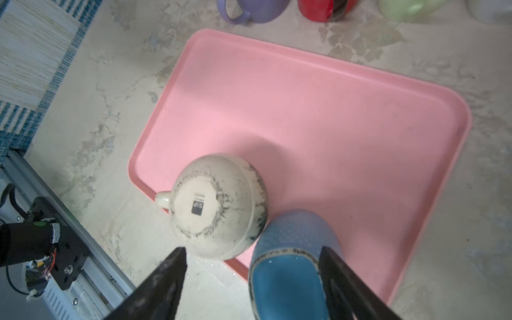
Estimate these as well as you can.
With the red mug at pixel <319, 10> as reference, camera depth of the light blue mug at pixel <287, 295>: closer.
Looking at the gripper, you'd find the light blue mug at pixel <287, 295> off to the right in this shot.
To line up with the lavender mug at pixel <262, 11>, the gripper should sidestep right.
Vertical direction in the photo, the light blue mug at pixel <287, 295> to the red mug at pixel <319, 10>: up.
Judged by distance to the camera, the light blue mug at pixel <287, 295> versus the lavender mug at pixel <262, 11> is closer.
The way the lavender mug at pixel <262, 11> must go, vertically in the frame, to land at the light blue mug at pixel <287, 295> is down.
